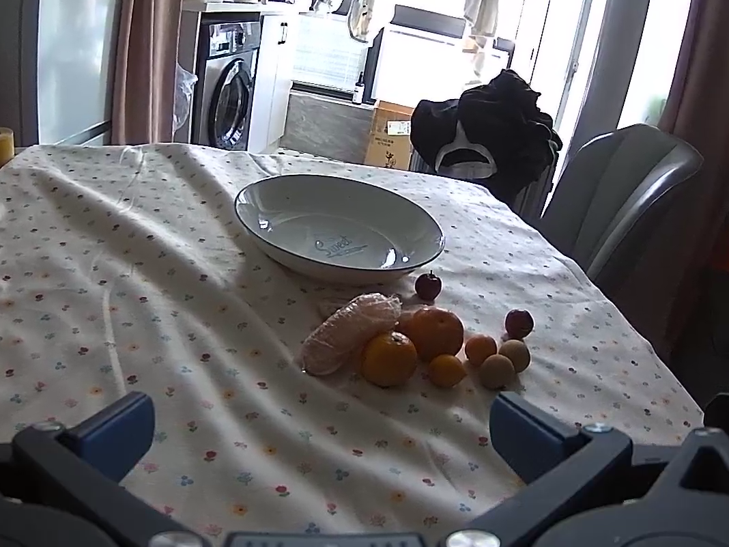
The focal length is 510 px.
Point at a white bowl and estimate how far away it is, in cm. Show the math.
Location: (340, 231)
Opposite edges: (235, 210), (441, 251)
Size in pixels = sqrt((441 - 235)^2 + (251 - 210)^2) = 210 px
Real size ≈ 19.7 cm
Depth = focal length * real size / size in pixels = 510 * 19.7 / 210 = 47.8 cm
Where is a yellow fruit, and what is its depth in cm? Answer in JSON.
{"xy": [446, 369], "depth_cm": 34.8}
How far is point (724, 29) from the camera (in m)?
0.856
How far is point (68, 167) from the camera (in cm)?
58.8
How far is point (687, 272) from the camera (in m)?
1.216
